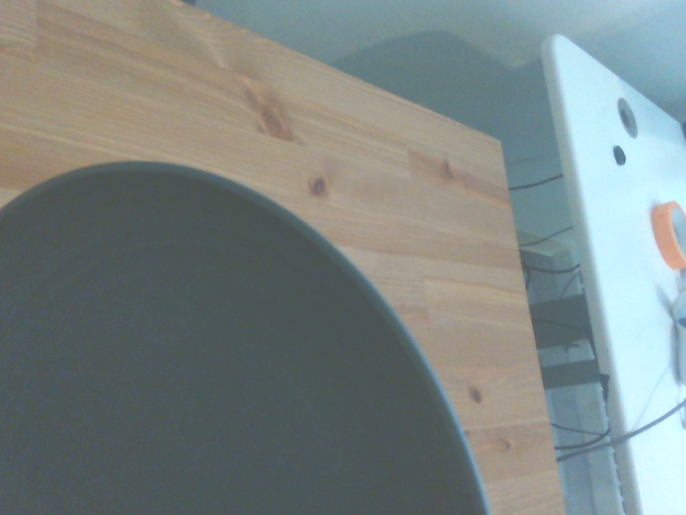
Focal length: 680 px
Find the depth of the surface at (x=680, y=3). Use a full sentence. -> The surface at (x=680, y=3) is at a depth of 98.4 centimetres.
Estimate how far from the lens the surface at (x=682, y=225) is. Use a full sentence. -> The surface at (x=682, y=225) has a depth from the camera of 102.3 centimetres.
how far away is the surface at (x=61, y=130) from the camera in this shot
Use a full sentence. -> The camera sees the surface at (x=61, y=130) at a depth of 38.2 centimetres.
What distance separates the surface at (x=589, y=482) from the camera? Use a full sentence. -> The distance between the camera and the surface at (x=589, y=482) comes out to 183.3 centimetres.
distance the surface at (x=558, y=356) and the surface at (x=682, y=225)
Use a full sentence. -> The estimated distance from the surface at (x=682, y=225) to the surface at (x=558, y=356) is 27.2 centimetres.
